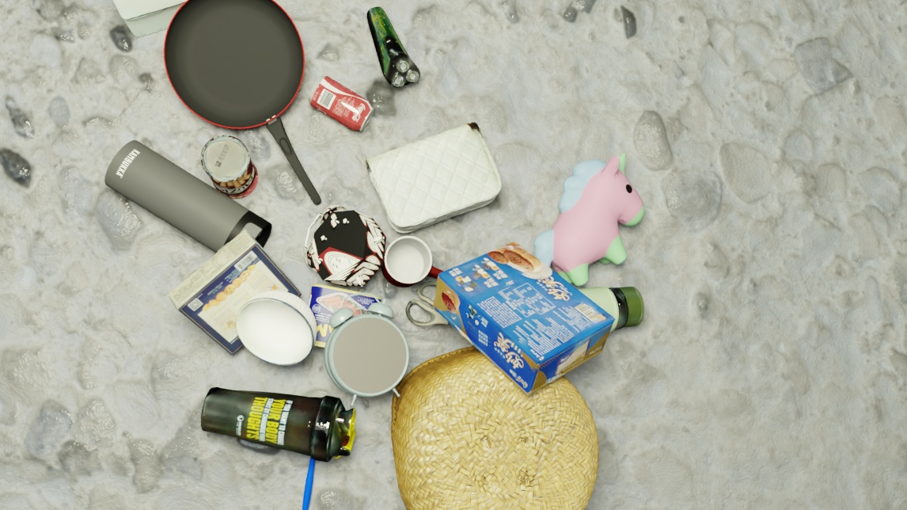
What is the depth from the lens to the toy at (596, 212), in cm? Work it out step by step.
Edges: (624, 155), (561, 276)
Physical span parallel to the image plane ≈ 21.8 cm
Apparent span = √((624 − 561)² + (276 − 155)²) = 136 px
Focal length ≈ 730 px
Depth = focal length × physical span / apparent span = 730 × 21.8 / 136 = 117.0 cm
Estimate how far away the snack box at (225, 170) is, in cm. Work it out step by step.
Edges: (231, 135), (231, 198)
Physical span parallel to the image plane ≈ 9.4 cm
Apparent span = 198 − 135 = 63 px
Depth = focal length × physical span / apparent span = 730 × 9.4 / 63 = 108.9 cm
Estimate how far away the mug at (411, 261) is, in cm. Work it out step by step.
Edges: (382, 270), (431, 252)
Physical span parallel to the image plane ≈ 8.2 cm
Apparent span = √((431 − 382)² + (270 − 252)²) = 52 px
Depth = focal length × physical span / apparent span = 730 × 8.2 / 52 = 115.1 cm
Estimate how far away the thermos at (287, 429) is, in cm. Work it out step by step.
Edges: (201, 418), (355, 431)
Physical span parallel to the image plane ≈ 22.9 cm
Apparent span = √((355 − 201)² + (431 − 418)²) = 155 px
Depth = focal length × physical span / apparent span = 730 × 22.9 / 155 = 107.9 cm
